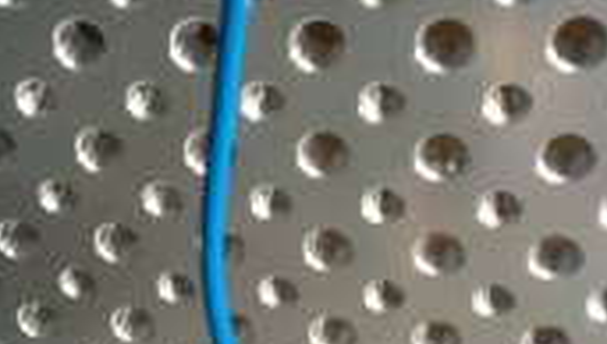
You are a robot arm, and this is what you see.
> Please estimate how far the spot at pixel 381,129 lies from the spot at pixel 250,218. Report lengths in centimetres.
3.0 centimeters.
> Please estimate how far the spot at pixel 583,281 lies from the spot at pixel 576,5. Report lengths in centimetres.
5.2 centimeters.
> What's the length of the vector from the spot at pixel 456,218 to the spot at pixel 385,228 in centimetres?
1.3 centimeters.
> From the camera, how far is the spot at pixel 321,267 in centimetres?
19.7 centimeters.
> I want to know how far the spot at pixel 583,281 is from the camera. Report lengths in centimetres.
19.1 centimeters.
